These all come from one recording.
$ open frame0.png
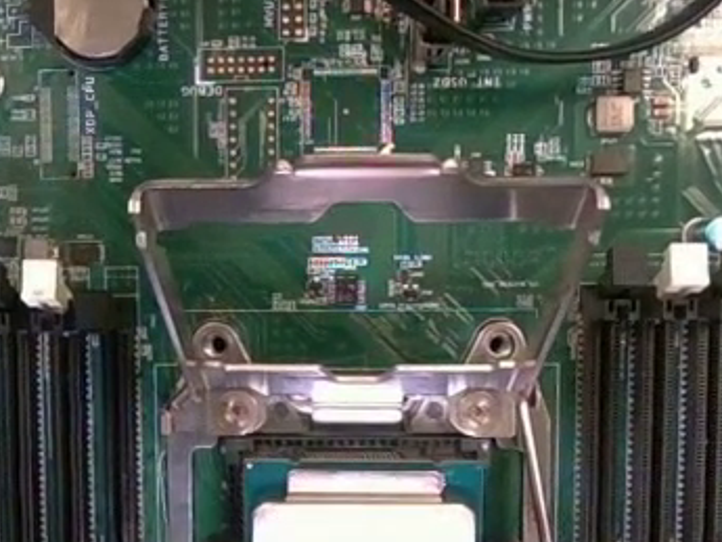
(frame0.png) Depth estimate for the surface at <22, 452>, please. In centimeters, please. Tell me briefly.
The surface at <22, 452> appears at a camera distance of 16.0 cm.
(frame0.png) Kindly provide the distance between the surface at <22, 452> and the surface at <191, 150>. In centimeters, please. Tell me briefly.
The distance of the surface at <22, 452> from the surface at <191, 150> is about 7.0 cm.
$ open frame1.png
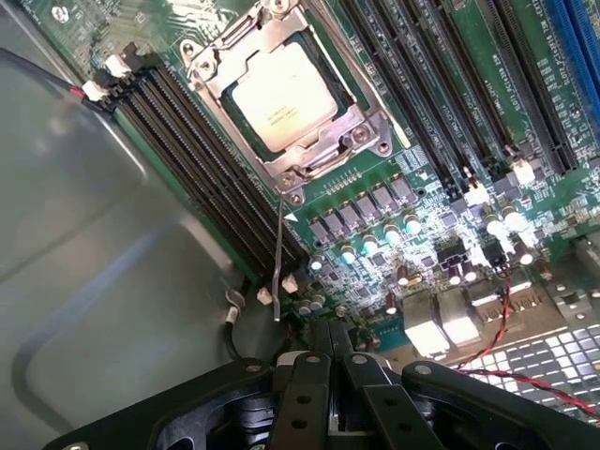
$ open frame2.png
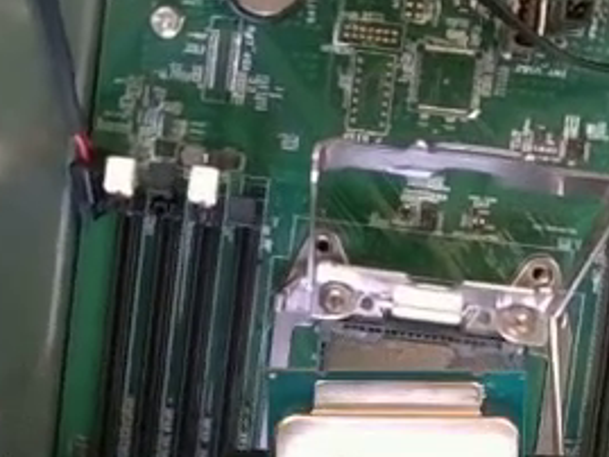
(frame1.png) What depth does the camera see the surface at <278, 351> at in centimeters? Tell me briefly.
The surface at <278, 351> sits 24.0 cm from the camera.
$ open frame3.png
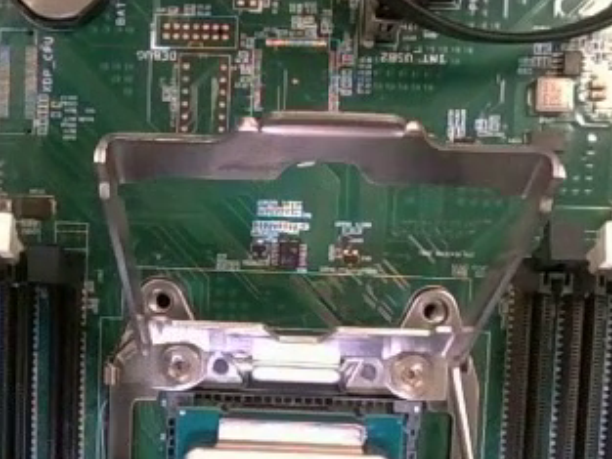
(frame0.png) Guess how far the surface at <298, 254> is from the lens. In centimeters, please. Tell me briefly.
The camera is separated from the surface at <298, 254> by 16.5 cm.
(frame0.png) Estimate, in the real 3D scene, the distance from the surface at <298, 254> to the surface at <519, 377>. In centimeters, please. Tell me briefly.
The 3D distance between the surface at <298, 254> and the surface at <519, 377> comes to 4.9 cm.
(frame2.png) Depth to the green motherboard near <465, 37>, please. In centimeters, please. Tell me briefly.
The green motherboard near <465, 37> appears at a camera distance of 22.6 cm.
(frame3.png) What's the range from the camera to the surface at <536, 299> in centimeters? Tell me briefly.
The surface at <536, 299> is at a depth of 15.9 cm.
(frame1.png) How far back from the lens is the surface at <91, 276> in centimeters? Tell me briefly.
In camera coordinates, the surface at <91, 276> has a depth of 16.3 cm.
